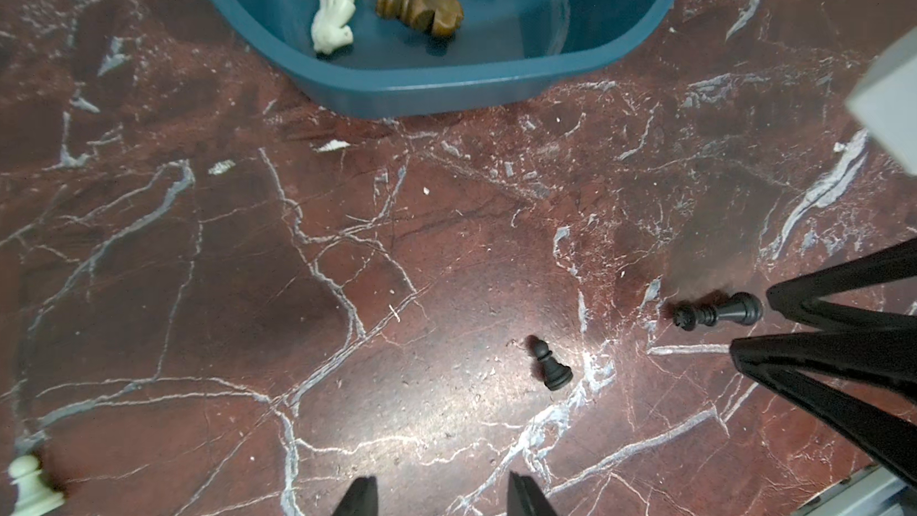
displacement to the white figurine @ (38, 498), fingertip origin, gripper axes
Measure in millimetres. A rough figure will do.
167 left, 56 down, 37 forward
